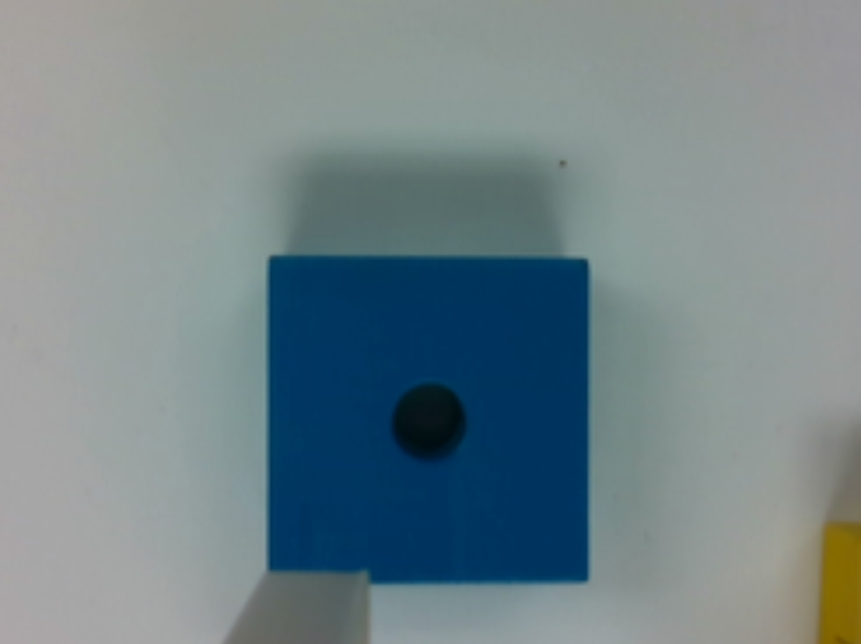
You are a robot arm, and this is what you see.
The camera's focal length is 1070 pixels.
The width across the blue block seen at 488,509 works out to six centimetres.
